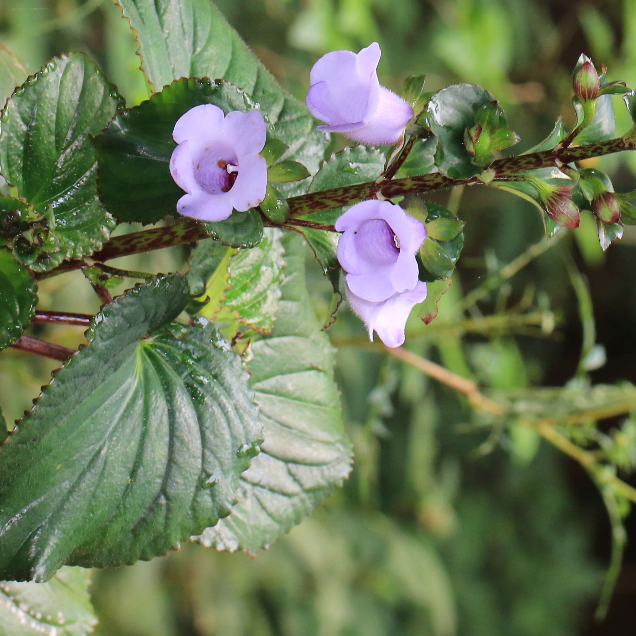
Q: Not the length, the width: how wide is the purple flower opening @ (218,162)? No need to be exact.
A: 23 millimeters
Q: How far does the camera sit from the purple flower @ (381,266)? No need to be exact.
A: 304 millimeters
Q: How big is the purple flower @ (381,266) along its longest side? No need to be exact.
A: 32 millimeters
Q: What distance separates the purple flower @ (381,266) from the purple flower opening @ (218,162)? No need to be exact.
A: 42 millimeters
